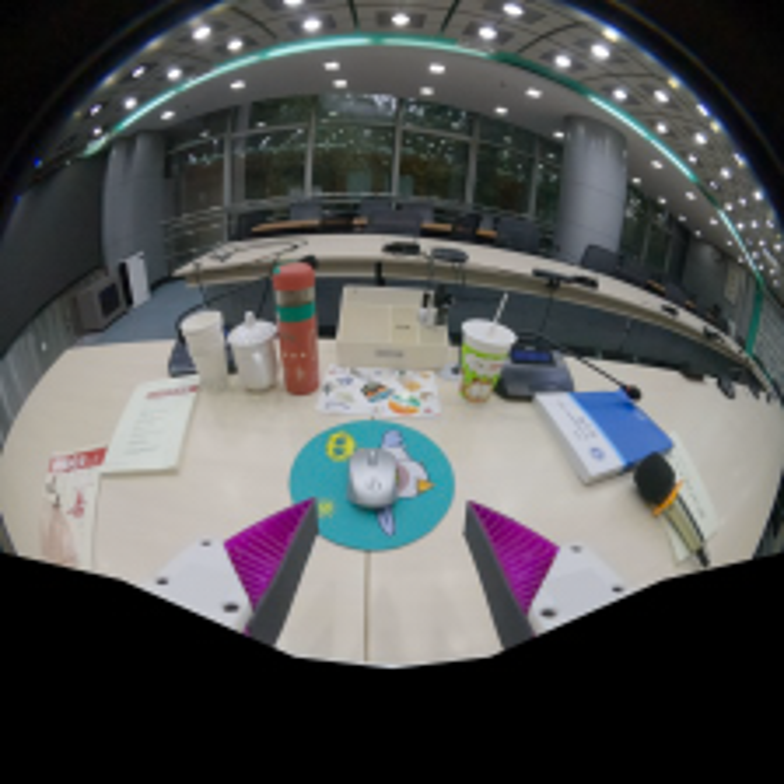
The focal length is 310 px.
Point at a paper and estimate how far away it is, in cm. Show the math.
Position in the image: (386, 393)
Edges: (320, 389), (435, 396)
Apparent size = sqrt((435 - 320)^2 + (396 - 389)^2) = 115 px
Real size ≈ 21.1 cm
Depth = focal length * real size / apparent size = 310 * 21.1 / 115 = 56.9 cm
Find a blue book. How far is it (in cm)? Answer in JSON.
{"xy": [603, 435], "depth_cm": 44.8}
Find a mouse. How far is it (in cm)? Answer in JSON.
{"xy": [372, 470], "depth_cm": 36.5}
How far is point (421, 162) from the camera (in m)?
3.968
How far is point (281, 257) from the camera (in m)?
1.511
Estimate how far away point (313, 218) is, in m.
3.608
